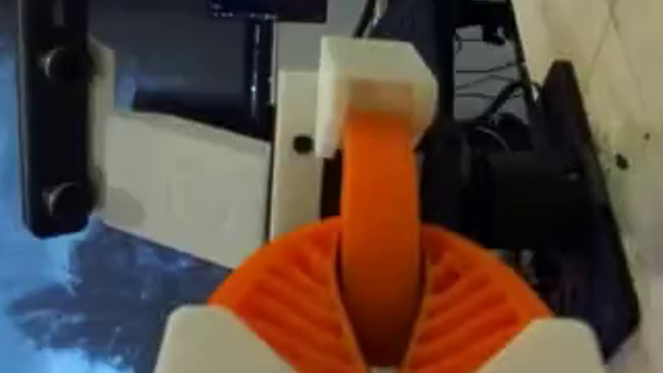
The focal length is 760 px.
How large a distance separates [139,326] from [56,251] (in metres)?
0.368

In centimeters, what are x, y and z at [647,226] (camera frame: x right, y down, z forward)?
(16.8, 2.2, 39.6)

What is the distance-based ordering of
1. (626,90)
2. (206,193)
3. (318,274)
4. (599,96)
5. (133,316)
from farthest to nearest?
(133,316) > (599,96) > (626,90) > (206,193) > (318,274)

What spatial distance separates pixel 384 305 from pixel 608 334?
28.9cm

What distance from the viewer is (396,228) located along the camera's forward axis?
17.7 cm

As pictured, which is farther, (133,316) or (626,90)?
(133,316)

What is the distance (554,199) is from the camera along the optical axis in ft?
1.480

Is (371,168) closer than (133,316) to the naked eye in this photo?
Yes

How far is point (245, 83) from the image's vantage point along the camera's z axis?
293.3 centimetres

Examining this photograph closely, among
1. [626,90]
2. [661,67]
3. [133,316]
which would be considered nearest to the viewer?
[661,67]

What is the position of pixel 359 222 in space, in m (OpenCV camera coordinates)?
(0.007, 0.009, 0.178)

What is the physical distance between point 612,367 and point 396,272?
30.8 cm

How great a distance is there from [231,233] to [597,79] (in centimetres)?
26.6

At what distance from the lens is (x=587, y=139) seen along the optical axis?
46.9 centimetres

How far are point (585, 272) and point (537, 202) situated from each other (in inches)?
2.01

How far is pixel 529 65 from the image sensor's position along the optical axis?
59.6 cm

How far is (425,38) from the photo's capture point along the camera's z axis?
2.760ft

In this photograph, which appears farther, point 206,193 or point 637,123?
point 637,123

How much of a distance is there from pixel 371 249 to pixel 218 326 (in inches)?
1.59

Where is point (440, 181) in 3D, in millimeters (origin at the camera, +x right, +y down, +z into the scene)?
(51, -2, 351)

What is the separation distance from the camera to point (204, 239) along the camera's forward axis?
1.101 feet

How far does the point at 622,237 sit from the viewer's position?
1.389 feet

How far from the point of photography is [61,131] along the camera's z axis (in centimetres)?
34.6
